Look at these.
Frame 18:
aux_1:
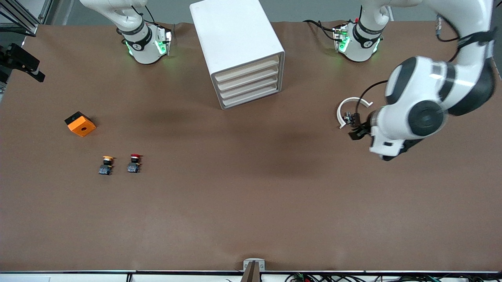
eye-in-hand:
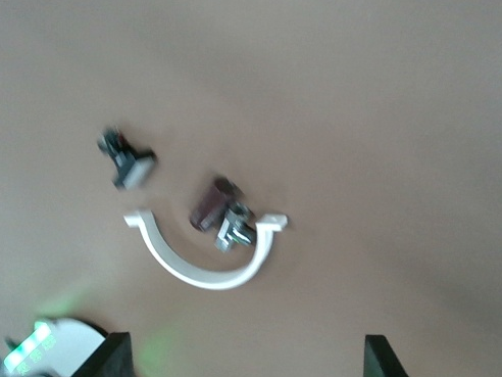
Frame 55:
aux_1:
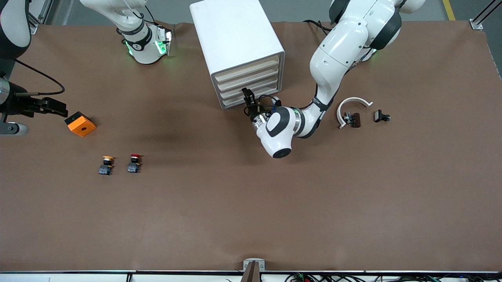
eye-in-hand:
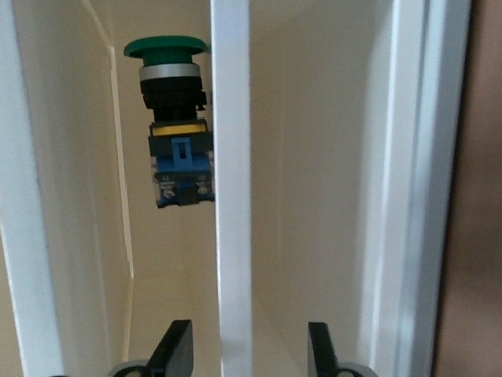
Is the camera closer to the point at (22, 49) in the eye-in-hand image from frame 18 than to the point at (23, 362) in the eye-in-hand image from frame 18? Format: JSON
{"result": true}
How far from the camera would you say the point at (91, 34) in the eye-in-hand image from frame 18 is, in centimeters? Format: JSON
{"result_cm": 43}
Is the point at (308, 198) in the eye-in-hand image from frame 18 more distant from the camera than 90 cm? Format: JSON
{"result": false}
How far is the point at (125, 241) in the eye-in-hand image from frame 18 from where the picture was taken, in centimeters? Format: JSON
{"result_cm": 53}
